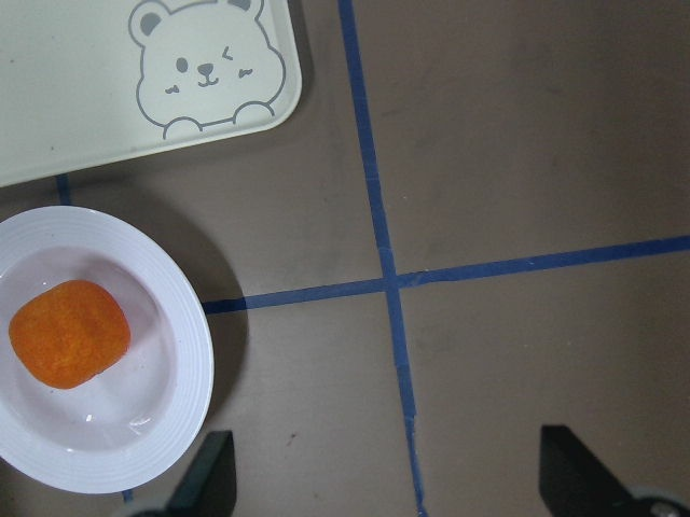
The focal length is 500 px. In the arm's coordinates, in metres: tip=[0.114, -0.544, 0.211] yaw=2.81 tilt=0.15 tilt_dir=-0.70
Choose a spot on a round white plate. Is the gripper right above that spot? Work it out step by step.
Round white plate: pixel (104, 435)
Spot straight below the gripper: (406, 319)
Error right in the image: about -0.244 m
Error up in the image: about -0.093 m
Image right, in the arm's axes = (cos(yaw), sin(yaw)) = (cos(2.81), sin(2.81)) = (-0.946, 0.326)
Image up, in the arm's axes = (-sin(yaw), cos(yaw)) = (-0.326, -0.946)
Move = error right * image right + error up * image up = -0.244 * (-0.946, 0.326) + (-0.093) * (-0.326, -0.946) = (0.261, 0.008) m
Goal = tip + move = (0.114, -0.544) + (0.261, 0.008) = (0.375, -0.536) m
Distance to move = sqrt(0.261^2 + 0.008^2) = 0.261 m
Lined up (within 0.02 m)? 0.261 >= 0.02, so no
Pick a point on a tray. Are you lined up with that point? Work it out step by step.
Tray: pixel (109, 81)
Spot straight below the gripper: (406, 319)
Error right in the image: about -0.218 m
Error up in the image: about 0.184 m
Image right, in the arm's axes = (cos(yaw), sin(yaw)) = (cos(2.81), sin(2.81)) = (-0.946, 0.326)
Image up, in the arm's axes = (-sin(yaw), cos(yaw)) = (-0.326, -0.946)
Move = error right * image right + error up * image up = -0.218 * (-0.946, 0.326) + 0.184 * (-0.326, -0.946) = (0.146, -0.245) m
Goal = tip + move = (0.114, -0.544) + (0.146, -0.245) = (0.260, -0.789) m
Distance to move = sqrt(0.146^2 + (-0.245)^2) = 0.285 m
Lined up (within 0.02 m)? 0.285 >= 0.02, so no
